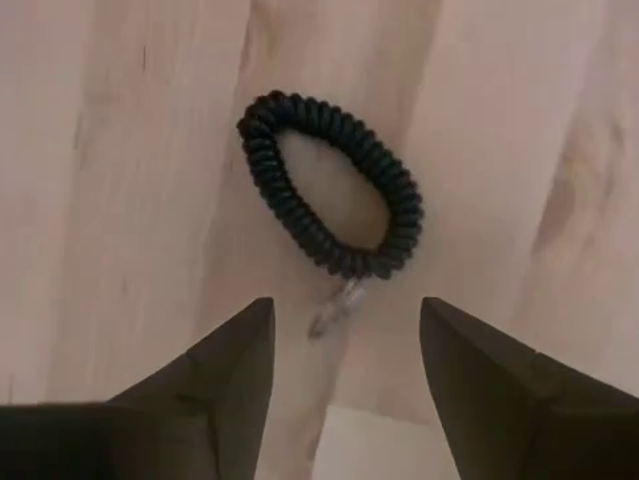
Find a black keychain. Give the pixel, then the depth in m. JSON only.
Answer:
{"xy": [330, 186], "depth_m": 0.126}

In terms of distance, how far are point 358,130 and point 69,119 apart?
8.8cm

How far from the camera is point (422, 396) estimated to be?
0.433ft

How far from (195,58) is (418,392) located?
4.72 inches

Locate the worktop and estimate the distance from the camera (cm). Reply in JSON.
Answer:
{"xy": [48, 175], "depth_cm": 13.2}

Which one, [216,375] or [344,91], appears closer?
[216,375]

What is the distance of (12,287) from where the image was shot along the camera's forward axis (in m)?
0.14

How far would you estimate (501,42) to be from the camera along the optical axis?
117mm

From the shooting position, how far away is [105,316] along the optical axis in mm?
137

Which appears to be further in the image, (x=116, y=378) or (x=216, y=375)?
(x=116, y=378)

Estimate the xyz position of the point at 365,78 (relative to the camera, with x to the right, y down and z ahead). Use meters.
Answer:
(0.013, -0.045, 0.121)

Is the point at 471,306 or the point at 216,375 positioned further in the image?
the point at 471,306

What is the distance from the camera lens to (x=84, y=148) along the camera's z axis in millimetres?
130

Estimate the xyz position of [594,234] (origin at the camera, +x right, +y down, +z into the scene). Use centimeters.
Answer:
(7.7, -0.2, 12.1)

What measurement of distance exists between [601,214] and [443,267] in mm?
45

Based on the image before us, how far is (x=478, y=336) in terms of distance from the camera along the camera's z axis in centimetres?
8.3

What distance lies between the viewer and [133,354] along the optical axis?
0.452 feet

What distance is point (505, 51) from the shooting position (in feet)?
0.38

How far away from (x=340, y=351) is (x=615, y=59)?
111 millimetres
